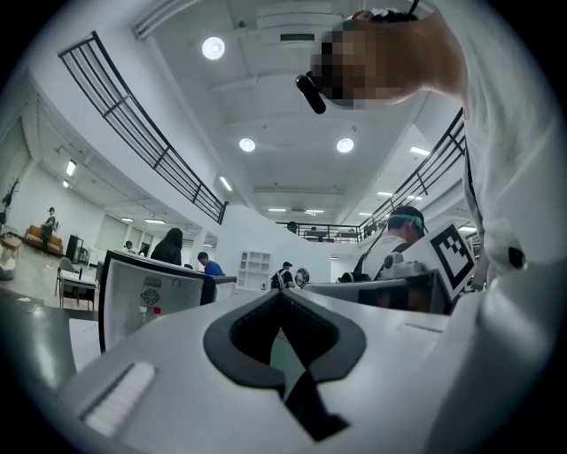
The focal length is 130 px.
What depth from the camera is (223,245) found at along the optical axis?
4.555 m

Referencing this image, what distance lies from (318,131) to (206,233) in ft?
17.630

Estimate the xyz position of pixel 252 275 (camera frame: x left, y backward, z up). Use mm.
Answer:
(869, -4000, -1626)

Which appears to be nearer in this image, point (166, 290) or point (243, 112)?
point (166, 290)

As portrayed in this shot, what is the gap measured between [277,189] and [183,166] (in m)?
4.826

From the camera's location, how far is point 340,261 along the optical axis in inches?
237.20

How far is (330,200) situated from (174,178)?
292.46 inches

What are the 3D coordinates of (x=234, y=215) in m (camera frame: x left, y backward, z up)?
(1.783, -5.093, 0.342)

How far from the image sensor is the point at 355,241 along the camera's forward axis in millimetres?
6000

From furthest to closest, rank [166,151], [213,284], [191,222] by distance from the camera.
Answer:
[191,222] → [166,151] → [213,284]

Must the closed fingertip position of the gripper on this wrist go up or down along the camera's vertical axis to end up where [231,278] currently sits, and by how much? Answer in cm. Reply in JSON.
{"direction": "down", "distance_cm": 29.0}

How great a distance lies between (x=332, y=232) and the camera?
6299mm

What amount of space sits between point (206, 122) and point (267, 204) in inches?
230.32

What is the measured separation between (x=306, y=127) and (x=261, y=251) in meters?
4.543

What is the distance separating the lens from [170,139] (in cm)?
249.0

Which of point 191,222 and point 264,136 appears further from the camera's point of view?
point 264,136

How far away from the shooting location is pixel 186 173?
3243mm

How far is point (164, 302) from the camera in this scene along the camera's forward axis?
499 millimetres

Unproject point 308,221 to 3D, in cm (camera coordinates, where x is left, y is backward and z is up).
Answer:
(-201.2, -911.8, 17.3)

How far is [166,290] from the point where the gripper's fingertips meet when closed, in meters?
0.783

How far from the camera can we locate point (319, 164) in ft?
17.652

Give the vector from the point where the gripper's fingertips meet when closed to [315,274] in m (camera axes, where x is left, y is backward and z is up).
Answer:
(-1.136, -3.891, -1.557)

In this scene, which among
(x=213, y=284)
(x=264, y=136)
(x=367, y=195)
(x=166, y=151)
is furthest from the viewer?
(x=367, y=195)

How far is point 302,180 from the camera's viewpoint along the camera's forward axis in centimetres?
643.0

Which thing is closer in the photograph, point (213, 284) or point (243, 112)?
point (213, 284)

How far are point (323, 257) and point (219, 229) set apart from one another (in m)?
3.951

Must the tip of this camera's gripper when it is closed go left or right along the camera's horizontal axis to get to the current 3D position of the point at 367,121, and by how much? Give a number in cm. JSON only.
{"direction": "right", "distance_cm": 284.7}
